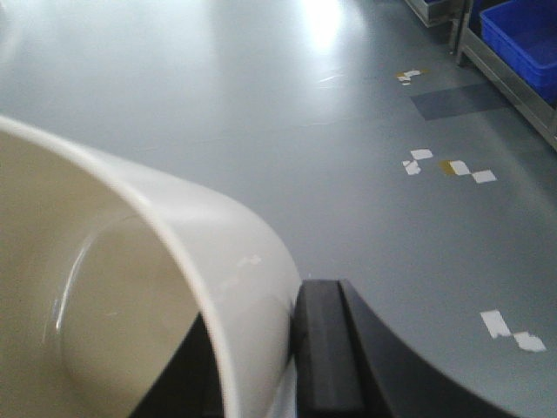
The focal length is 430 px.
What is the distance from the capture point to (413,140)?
1625 millimetres

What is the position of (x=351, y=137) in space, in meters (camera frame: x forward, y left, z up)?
(1.642, -0.278, 0.219)

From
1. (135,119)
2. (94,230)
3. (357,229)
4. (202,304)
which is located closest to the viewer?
(202,304)

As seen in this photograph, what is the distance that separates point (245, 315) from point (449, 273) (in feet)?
4.025

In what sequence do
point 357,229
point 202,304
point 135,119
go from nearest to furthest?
1. point 202,304
2. point 357,229
3. point 135,119

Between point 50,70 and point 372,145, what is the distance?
1.721 meters

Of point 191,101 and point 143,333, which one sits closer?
point 143,333

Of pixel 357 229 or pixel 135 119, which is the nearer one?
pixel 357 229

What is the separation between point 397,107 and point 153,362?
172.3 cm

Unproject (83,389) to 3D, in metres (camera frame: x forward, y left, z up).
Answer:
(0.170, 0.076, -0.076)

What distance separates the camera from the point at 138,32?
7.864ft

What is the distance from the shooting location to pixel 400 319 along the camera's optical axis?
3.647 feet

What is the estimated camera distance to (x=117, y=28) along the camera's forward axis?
8.075 ft

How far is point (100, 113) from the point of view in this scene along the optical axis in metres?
1.903

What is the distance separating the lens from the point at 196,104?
1863mm

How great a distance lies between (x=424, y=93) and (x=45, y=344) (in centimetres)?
186.2

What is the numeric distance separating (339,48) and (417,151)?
0.798 m

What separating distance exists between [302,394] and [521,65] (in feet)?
6.372

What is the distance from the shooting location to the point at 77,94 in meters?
2.027

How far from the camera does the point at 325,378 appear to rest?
84 millimetres

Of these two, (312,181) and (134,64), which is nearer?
(312,181)

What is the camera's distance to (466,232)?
129.1cm

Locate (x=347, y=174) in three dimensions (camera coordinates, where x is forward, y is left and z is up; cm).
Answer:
(151.6, -24.5, 7.0)
